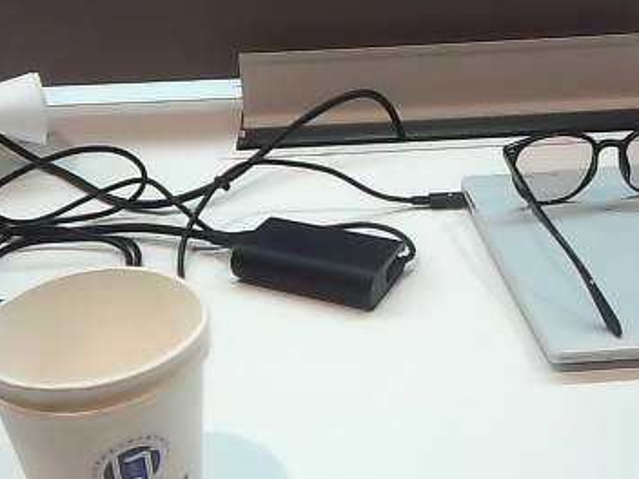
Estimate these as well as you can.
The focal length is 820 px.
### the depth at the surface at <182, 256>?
50.1 centimeters.

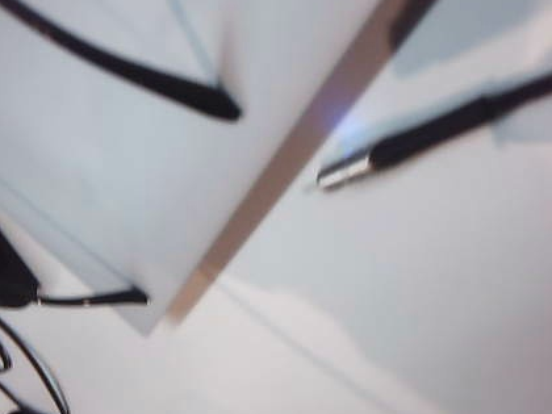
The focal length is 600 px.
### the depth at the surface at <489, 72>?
12.1 centimeters.

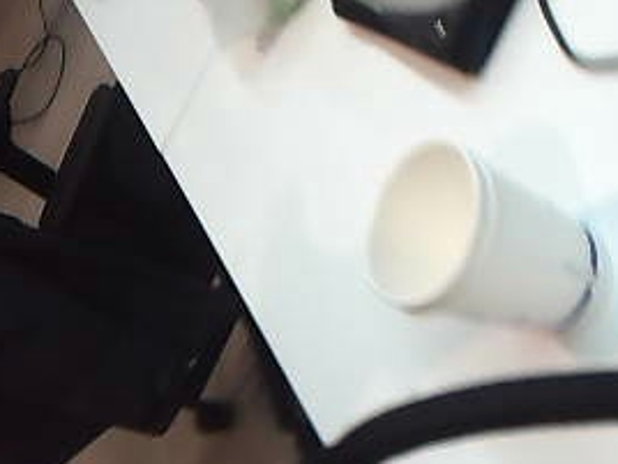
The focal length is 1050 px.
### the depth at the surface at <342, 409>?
61.2 centimeters.

